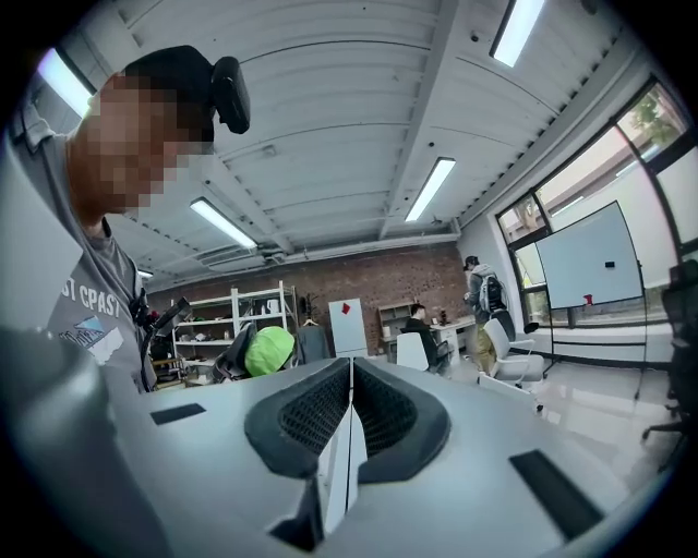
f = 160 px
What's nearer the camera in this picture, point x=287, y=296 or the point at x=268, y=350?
the point at x=268, y=350
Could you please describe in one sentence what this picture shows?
A fisheye view from a gripper shows a person in a grey T-shirt and dark cap close by on the left, with other people, shelves, chairs and a whiteboard in a bright workspace behind.
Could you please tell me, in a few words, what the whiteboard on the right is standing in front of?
The large windows
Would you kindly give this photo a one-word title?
Workshop
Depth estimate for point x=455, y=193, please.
approx. 2.3 metres
